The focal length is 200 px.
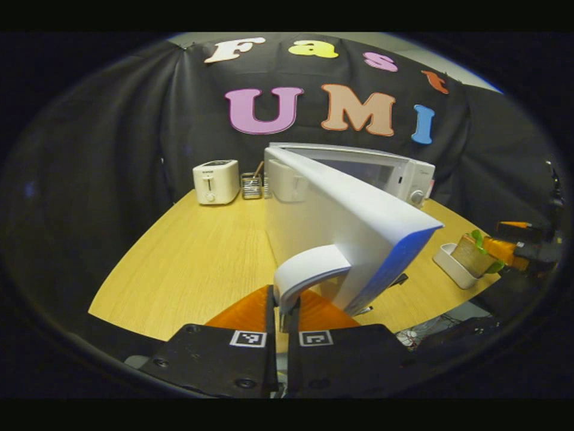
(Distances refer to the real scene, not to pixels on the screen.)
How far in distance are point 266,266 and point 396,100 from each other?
0.973 meters

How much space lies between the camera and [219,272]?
0.335m

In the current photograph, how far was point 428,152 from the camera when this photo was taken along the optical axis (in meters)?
0.781

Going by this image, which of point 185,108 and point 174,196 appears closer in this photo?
point 185,108

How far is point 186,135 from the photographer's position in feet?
2.218

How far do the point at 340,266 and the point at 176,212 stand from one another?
623mm

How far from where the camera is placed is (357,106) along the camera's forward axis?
0.670 m

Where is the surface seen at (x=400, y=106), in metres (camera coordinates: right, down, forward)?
(0.554, -0.601, 0.660)

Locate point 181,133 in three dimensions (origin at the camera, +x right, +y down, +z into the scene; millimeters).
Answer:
(-454, -405, 666)

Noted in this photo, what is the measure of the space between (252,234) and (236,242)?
1.87 inches

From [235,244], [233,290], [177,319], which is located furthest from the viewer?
[235,244]

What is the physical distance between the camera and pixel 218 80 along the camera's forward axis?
562 millimetres

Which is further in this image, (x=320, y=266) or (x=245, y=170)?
(x=245, y=170)

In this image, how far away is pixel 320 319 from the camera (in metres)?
0.087

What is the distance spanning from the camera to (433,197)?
0.926 metres

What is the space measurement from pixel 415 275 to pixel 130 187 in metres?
0.943

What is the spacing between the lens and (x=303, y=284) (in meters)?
0.094

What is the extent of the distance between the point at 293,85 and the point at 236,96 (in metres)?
0.238

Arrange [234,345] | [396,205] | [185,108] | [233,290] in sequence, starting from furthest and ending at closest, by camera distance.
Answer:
[185,108], [233,290], [396,205], [234,345]

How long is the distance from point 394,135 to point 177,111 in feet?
3.282

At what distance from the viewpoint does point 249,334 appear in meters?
0.068

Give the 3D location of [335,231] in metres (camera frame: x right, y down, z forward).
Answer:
(0.029, 0.011, 0.112)

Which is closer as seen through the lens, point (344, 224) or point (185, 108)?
point (344, 224)
